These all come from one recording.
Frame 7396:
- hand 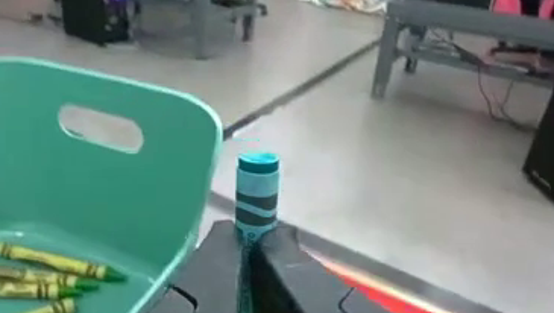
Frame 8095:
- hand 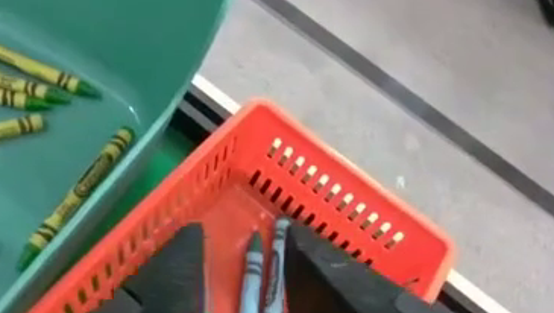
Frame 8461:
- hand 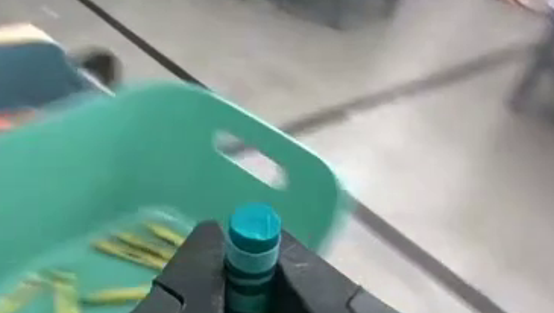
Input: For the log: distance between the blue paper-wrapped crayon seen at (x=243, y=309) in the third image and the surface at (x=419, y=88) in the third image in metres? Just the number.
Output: 2.77
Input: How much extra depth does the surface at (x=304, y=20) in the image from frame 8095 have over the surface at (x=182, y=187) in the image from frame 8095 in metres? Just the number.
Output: 1.46
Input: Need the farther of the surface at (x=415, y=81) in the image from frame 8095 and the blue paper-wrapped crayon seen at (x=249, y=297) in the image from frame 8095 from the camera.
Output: surface at (x=415, y=81) in the image from frame 8095
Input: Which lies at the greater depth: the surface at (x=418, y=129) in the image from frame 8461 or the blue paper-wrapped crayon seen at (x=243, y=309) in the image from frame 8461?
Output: surface at (x=418, y=129) in the image from frame 8461
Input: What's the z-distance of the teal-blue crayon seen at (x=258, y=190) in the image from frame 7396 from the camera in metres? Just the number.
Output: 0.10
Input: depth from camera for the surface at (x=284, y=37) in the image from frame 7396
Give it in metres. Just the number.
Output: 3.69
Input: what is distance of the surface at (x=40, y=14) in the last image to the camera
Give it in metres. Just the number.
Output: 2.65
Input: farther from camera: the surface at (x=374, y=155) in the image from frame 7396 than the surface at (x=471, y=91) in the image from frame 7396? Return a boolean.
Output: false
